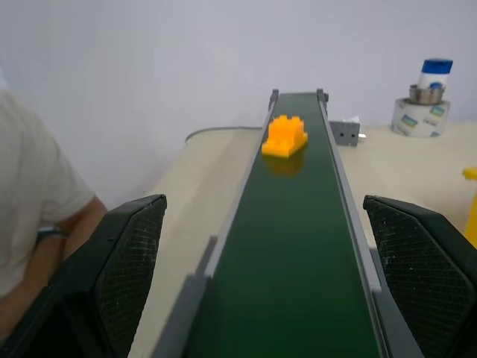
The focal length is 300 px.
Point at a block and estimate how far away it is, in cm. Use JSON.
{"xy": [285, 136], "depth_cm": 31.3}
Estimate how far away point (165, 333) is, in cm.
12.4
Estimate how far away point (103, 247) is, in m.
0.07
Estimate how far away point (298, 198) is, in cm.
22.5
